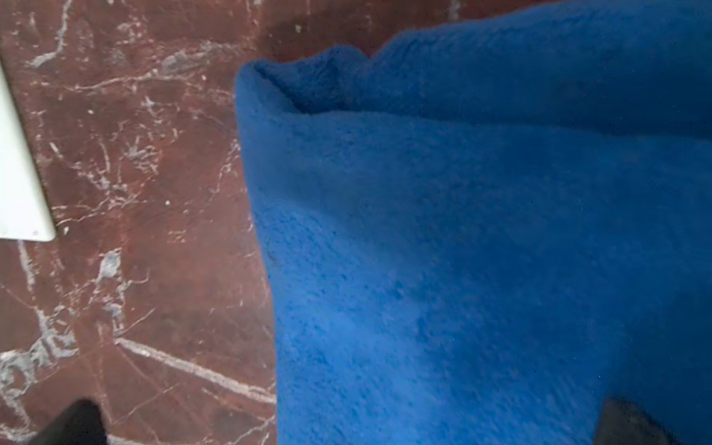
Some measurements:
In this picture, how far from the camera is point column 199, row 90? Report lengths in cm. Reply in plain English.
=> Along the camera's viewing axis, point column 199, row 90 is 14.6 centimetres out.
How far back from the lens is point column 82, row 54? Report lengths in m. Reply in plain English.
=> Point column 82, row 54 lies at roughly 0.154 metres from the camera.
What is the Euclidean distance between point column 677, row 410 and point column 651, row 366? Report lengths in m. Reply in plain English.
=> distance from point column 677, row 410 to point column 651, row 366 is roughly 0.008 metres
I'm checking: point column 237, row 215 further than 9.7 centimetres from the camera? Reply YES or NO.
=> YES
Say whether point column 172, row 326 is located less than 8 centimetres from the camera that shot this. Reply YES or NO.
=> NO
